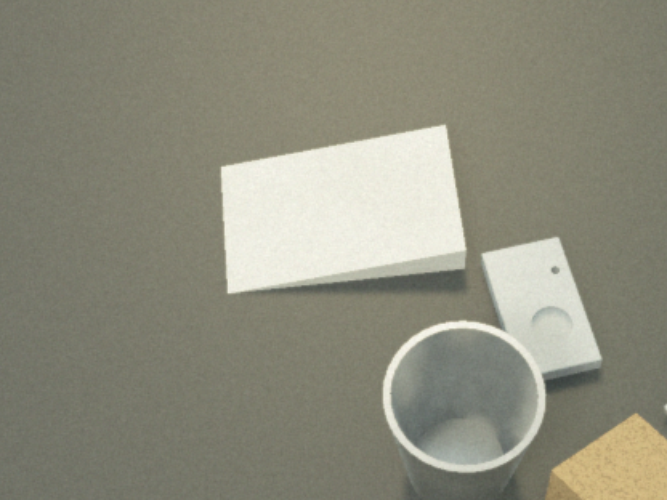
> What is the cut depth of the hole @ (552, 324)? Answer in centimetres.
0.4cm
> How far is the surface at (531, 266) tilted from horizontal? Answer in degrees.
0°
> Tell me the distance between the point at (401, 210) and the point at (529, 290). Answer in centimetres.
7.7cm
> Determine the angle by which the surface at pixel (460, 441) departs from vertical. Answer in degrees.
90°
